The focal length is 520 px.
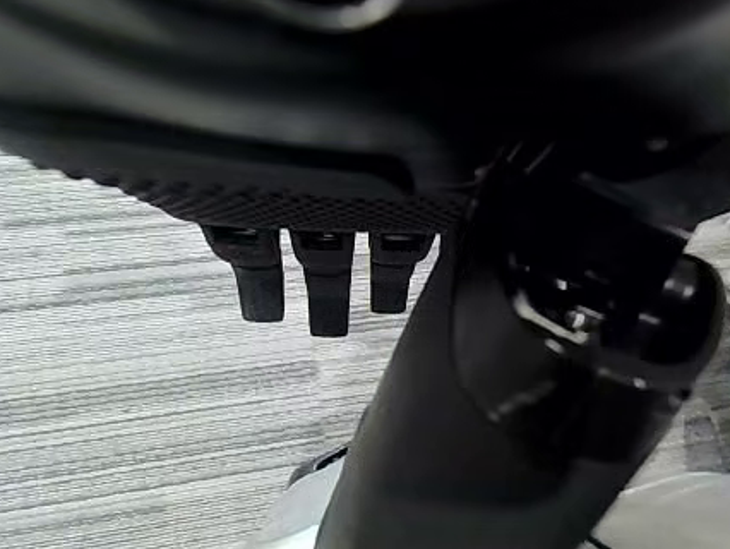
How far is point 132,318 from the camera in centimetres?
58.9

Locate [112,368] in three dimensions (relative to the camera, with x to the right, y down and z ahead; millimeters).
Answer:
(-274, 103, 571)

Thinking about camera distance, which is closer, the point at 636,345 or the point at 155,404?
the point at 636,345

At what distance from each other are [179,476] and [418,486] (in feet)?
1.752

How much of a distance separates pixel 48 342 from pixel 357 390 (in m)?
0.338

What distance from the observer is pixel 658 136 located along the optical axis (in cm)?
6.1

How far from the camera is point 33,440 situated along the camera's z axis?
1.786ft

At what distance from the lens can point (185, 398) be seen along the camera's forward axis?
0.564m

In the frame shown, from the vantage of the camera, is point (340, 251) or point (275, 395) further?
point (275, 395)

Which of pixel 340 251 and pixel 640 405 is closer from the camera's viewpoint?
pixel 640 405

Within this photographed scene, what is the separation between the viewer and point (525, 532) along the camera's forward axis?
0.071 m

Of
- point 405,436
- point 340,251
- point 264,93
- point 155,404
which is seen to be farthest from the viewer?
point 155,404

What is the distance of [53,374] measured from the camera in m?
0.566

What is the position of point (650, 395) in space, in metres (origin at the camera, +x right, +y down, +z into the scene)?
(0.033, 0.014, 0.057)

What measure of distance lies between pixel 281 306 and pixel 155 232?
1.674ft

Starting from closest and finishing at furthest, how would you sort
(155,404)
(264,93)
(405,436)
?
(264,93)
(405,436)
(155,404)

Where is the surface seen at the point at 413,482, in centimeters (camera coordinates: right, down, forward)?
(0.8, 3.3, 7.8)

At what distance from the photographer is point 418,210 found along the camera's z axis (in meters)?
0.075

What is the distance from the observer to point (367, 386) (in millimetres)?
576

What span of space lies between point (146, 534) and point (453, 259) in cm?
57.2

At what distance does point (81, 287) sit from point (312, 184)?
2.013ft

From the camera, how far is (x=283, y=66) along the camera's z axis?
5.3 cm

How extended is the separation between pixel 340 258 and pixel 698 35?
0.316 feet
